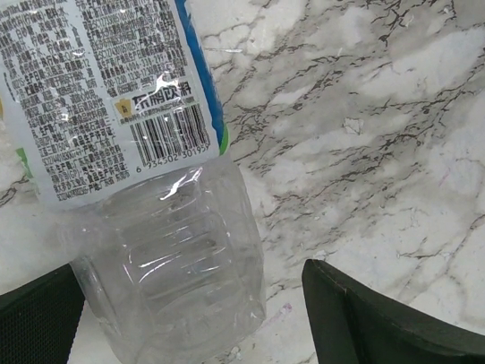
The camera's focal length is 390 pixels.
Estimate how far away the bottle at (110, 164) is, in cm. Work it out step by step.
Real span ≈ 5.6 cm
Endpoints: (40, 197), (221, 114)
Apparent span = sqrt((221 - 40)^2 + (197 - 114)^2) = 199 px
Depth = focal length * real span / apparent span = 390 * 5.6 / 199 = 11.0 cm
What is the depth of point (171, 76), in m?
0.11
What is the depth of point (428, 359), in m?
0.07
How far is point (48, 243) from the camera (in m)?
0.17
